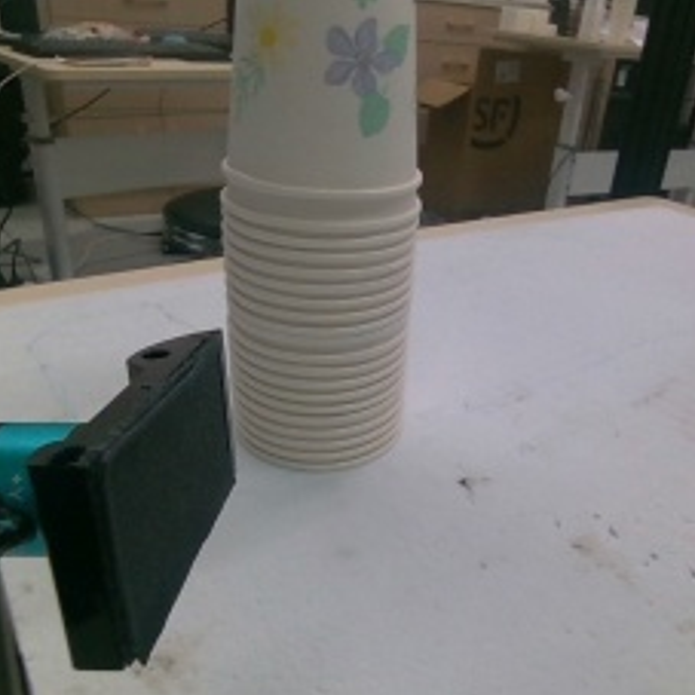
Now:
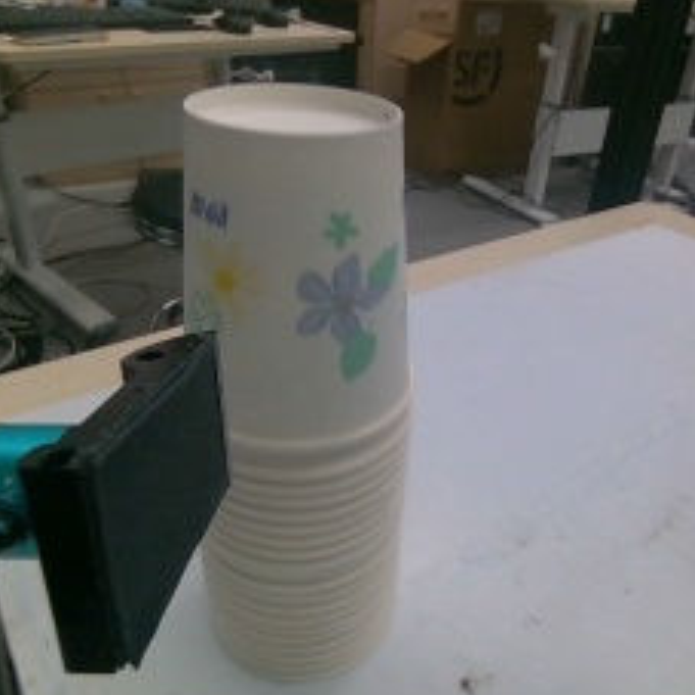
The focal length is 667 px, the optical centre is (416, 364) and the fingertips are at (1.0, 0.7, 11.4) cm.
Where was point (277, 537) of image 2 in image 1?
[298, 296]
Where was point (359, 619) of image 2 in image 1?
[371, 410]
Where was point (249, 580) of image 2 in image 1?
[269, 349]
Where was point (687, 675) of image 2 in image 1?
[670, 488]
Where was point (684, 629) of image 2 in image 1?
[669, 460]
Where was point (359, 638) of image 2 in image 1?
[369, 432]
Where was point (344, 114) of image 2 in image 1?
out of view
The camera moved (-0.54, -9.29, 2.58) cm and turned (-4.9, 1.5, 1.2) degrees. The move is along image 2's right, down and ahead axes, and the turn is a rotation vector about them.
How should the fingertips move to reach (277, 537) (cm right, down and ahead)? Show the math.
In image 1: (298, 296)
Lens distortion: small
Without the rotation = (298, 296) rotated by (4.9, -1.5, -1.2) degrees = (276, 240)
Shift in y = 240 - 537 = -297 px
Pixels from centre = 240 - 364 = -124 px
Depth = (focal length · move down - pixels from centre · move ahead) / shift = (667 · (-9.29) - (-124) · 2.58) / (-297) = (-6196.43 - (-319.92)) / (-297) = -5876.51 / (-297) = 19.8 cm
Right of the camera = (x - centre x) · depth / focal length = (277 - 416) · 19.8 / 667 = -4.1 cm
Down from the camera = (y - centre y) · depth / focal length = (537 - 364) · 19.8 / 667 = 5.1 cm
From the fingertips = (right, down, depth) - fingertips = (-4.1, 5.1, 19.8) - (1.0, 0.7, 11.4) = (-5.1, 4.4, 8.4) cm
Is that point where the fingertips would close? no
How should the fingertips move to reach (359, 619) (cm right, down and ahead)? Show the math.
In image 1: (371, 410)
Lens distortion: small
Without the rotation = (371, 410) rotated by (4.9, -1.5, -1.2) degrees = (354, 354)
Shift in y = 354 - 619 = -265 px
Pixels from centre = 354 - 364 = -10 px
Depth = (focal length · move down - pixels from centre · move ahead) / shift = (667 · (-9.29) - (-10) · 2.58) / (-265) = (-6196.43 - (-25.8)) / (-265) = -6170.63 / (-265) = 23.3 cm
Right of the camera = (x - centre x) · depth / focal length = (359 - 416) · 23.3 / 667 = -2.0 cm
Down from the camera = (y - centre y) · depth / focal length = (619 - 364) · 23.3 / 667 = 8.9 cm
From the fingertips = (right, down, depth) - fingertips = (-2.0, 8.9, 23.3) - (1.0, 0.7, 11.4) = (-3.0, 8.2, 11.9) cm
Is that point where the fingertips would close? no
